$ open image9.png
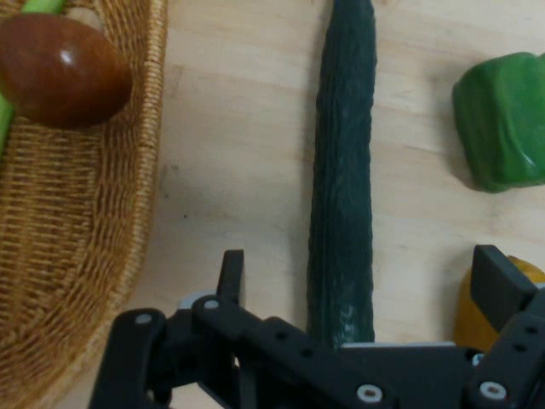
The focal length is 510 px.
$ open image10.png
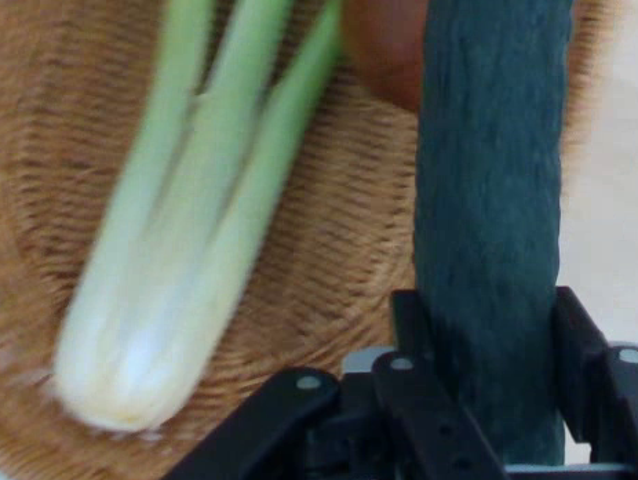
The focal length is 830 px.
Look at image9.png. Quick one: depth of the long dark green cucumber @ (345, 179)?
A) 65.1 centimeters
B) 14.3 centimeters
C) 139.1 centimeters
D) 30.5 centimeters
D)

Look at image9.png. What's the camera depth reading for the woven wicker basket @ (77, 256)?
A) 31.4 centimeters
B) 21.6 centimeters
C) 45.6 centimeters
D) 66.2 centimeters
A)

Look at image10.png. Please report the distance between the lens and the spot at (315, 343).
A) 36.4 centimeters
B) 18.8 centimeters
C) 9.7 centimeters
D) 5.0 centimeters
A)

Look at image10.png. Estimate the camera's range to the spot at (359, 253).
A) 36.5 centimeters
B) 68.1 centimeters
A)

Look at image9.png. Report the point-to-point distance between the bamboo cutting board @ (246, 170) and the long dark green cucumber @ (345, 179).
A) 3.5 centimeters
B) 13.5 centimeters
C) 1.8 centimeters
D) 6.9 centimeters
D)

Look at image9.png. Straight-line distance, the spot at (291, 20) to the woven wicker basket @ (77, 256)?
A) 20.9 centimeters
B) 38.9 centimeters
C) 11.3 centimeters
A)

